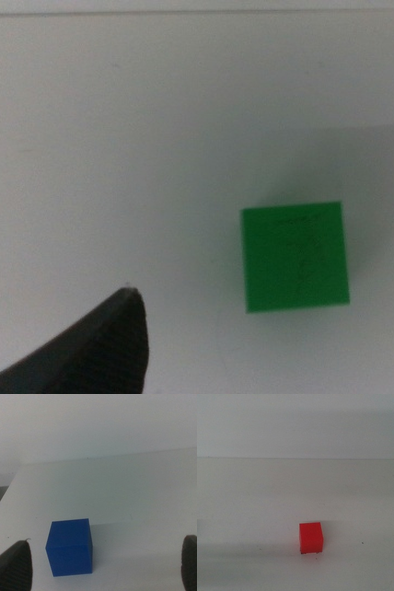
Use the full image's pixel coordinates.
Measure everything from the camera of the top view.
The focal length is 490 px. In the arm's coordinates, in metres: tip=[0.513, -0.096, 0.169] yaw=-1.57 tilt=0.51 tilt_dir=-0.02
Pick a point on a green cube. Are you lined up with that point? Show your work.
Green cube: at (293, 257)
Where the gripper would land: (281, 301)
Error right in the picture ≈ 0.006 m
Error up in the picture ≈ 0.021 m
Picture right, in the arm's axes = (cos(yaw), sin(yaw)) = (cos(-1.57), sin(-1.57)) = (0.001, -1.000)
Picture up, in the arm's axes = (-sin(yaw), cos(yaw)) = (1.000, 0.001)
Move = error right × picture right + error up × picture up = 0.006 × (0.001, -1.000) + 0.021 × (1.000, 0.001) = (0.021, -0.006) m
Goal = tip + move = (0.513, -0.096) + (0.021, -0.006) = (0.534, -0.102) m
Distance to move = √(0.021² + (-0.006)²) = 0.022 m
Lined up (within 0.02 m)? 0.022 ≥ 0.02, so no
